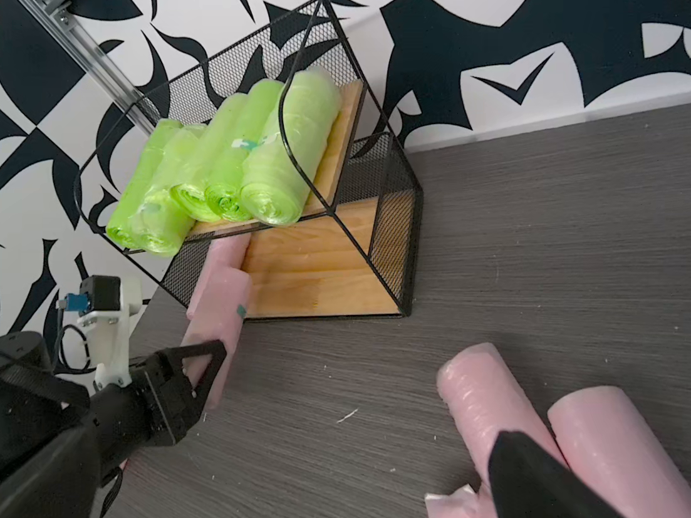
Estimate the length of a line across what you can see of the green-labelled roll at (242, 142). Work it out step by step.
Physical size ~ 13.6 cm
Edge pixels: (224, 219), (257, 82)
Size in the image = sqrt((257 - 224)**2 + (219 - 82)**2) = 141 px
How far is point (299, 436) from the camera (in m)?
0.41
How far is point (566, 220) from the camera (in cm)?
39.5
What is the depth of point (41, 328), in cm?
64.7
